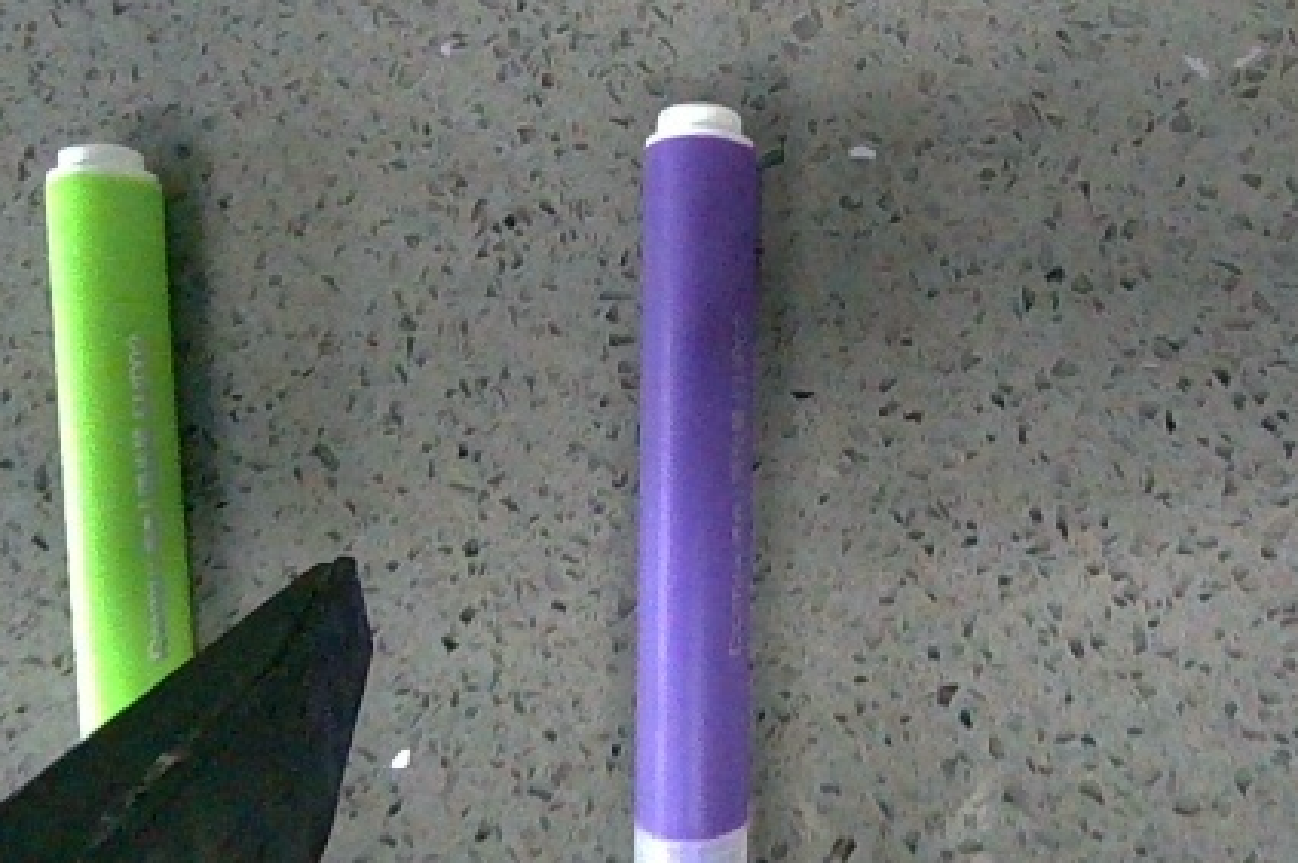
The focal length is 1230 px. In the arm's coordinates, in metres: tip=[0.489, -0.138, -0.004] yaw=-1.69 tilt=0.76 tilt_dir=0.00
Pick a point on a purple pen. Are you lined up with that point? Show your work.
Purple pen: pixel (702, 163)
Spot straight below the gripper: (843, 628)
Gap right in the image ~ -0.018 m
Gap up in the image ~ 0.060 m
Image right, in the arm's axes = (cos(yaw), sin(yaw)) = (cos(-1.69), sin(-1.69)) = (-0.119, -0.993)
Image up, in the arm's axes = (-sin(yaw), cos(yaw)) = (0.993, -0.119)
Move = gap right * image right + gap up * image up = -0.018 * (-0.119, -0.993) + 0.060 * (0.993, -0.119) = (0.062, 0.011) m
Goal = tip + move = (0.489, -0.138) + (0.062, 0.011) = (0.551, -0.127) m
Length of the move = sqrt(0.062**2 + 0.011**2) = 0.063 m
Lined up (within 0.02 m)? 0.063 >= 0.02, so no
